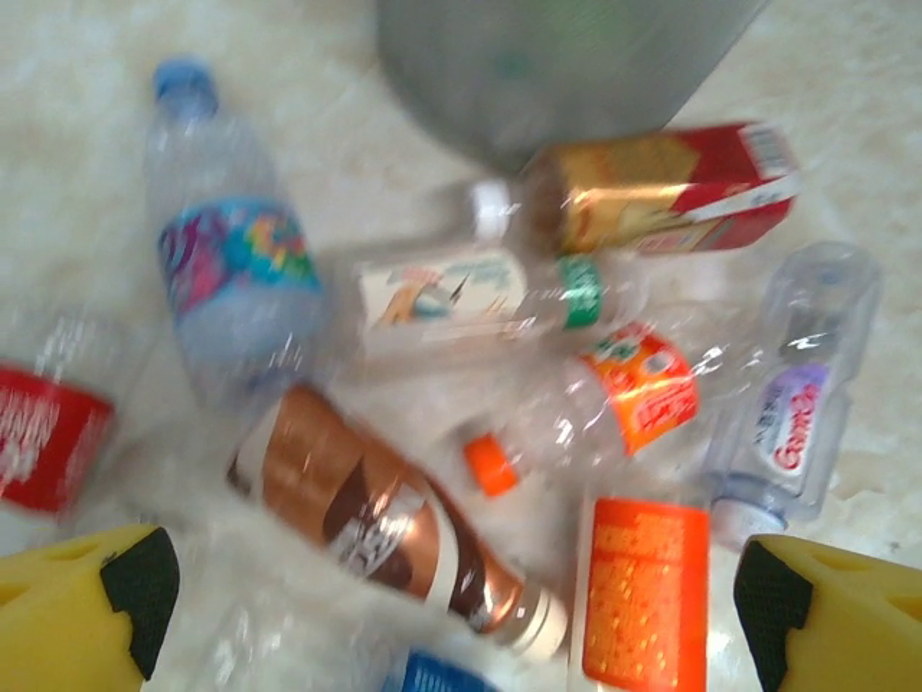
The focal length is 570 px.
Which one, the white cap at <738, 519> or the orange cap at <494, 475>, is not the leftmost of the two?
the white cap
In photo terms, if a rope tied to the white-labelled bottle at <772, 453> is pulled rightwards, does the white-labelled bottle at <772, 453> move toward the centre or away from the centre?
away from the centre
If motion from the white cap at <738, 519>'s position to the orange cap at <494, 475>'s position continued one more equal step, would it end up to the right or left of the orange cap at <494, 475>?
left
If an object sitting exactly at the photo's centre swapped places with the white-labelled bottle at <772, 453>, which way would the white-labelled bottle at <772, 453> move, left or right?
left
